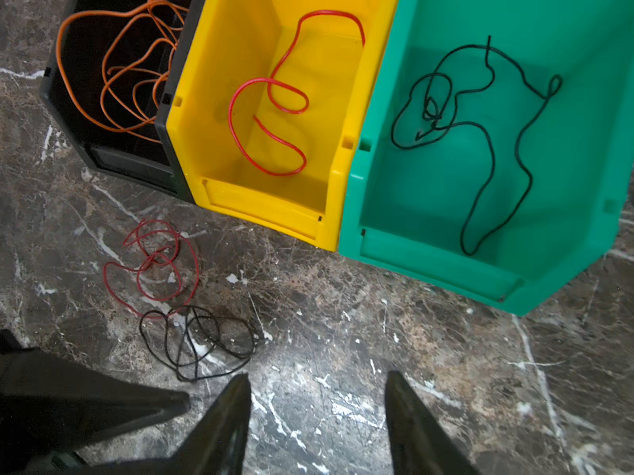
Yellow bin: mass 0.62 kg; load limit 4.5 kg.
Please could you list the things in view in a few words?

Plastic bins, coloured wires, gripper fingers, marbled surface

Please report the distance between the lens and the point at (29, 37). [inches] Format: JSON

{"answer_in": 12.6}

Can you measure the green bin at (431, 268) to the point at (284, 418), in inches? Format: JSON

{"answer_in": 6.5}

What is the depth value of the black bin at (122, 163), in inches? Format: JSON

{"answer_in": 8.9}

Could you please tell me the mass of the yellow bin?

The yellow bin has a mass of 0.62 kg.

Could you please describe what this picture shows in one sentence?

Three open plastic bins in black, yellow and green sit side by side on a dark marbled surface, each holding some cable or wire, with a red and a black tangle lying outside them near the gripper.

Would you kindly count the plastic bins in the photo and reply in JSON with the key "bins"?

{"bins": 3}

